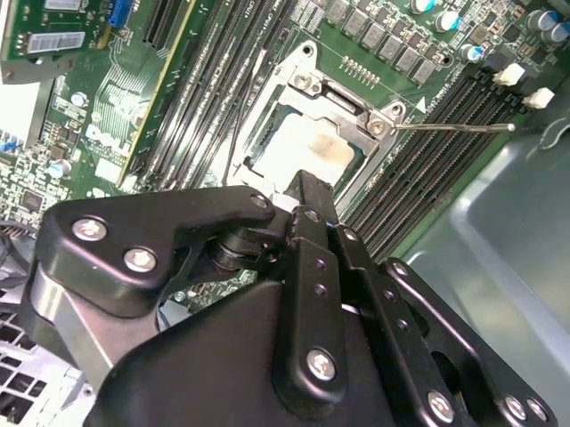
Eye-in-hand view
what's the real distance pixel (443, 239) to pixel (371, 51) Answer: 11.3cm
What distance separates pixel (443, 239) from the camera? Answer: 20.6cm
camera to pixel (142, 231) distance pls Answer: 7.6cm
